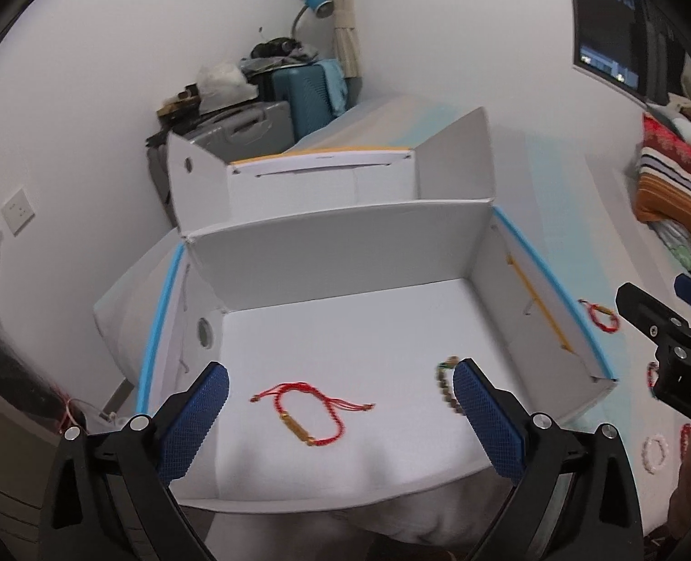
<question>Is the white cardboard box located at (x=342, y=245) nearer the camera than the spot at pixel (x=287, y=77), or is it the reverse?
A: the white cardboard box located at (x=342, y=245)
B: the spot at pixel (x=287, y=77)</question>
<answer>A: the white cardboard box located at (x=342, y=245)</answer>
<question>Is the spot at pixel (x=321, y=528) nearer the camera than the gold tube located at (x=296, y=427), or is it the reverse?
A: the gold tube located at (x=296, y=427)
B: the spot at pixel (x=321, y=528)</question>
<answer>B: the spot at pixel (x=321, y=528)</answer>
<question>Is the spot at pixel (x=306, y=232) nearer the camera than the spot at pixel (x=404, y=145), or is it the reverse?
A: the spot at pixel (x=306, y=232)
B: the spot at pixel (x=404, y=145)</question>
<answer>A: the spot at pixel (x=306, y=232)</answer>
